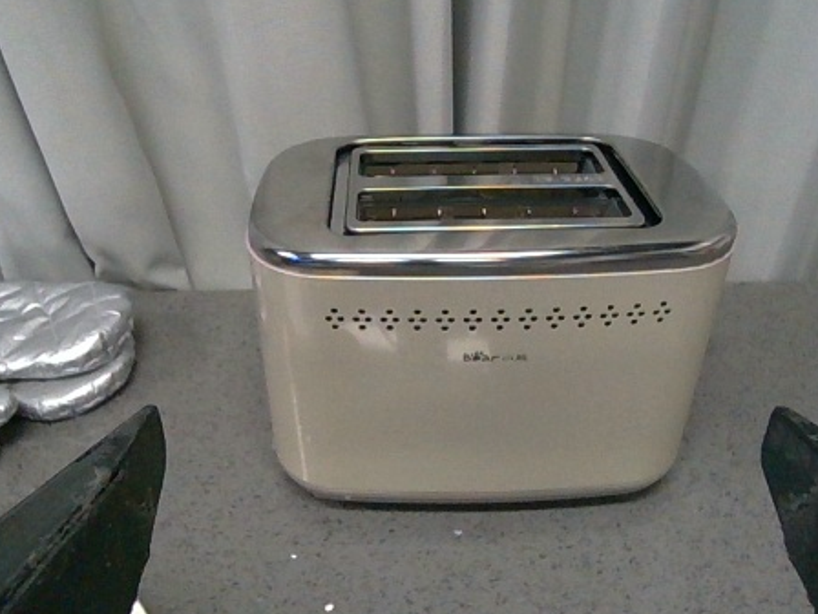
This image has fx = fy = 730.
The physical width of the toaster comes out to 23.2 cm.
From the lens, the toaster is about 34.7 cm away.
